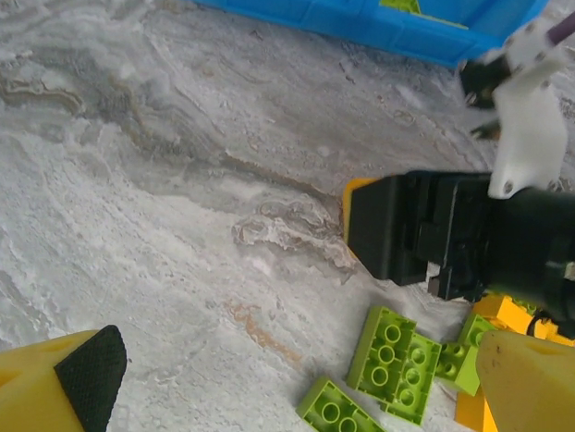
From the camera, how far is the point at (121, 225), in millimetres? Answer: It's roughly 269 millimetres from the lens.
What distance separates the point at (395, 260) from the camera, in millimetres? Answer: Approximately 197 millimetres.
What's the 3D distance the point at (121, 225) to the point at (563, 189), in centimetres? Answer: The distance is about 43.1 centimetres.
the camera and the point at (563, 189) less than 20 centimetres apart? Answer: No
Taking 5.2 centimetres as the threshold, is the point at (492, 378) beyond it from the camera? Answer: Yes
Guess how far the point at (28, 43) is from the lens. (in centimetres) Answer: About 28.5 centimetres.
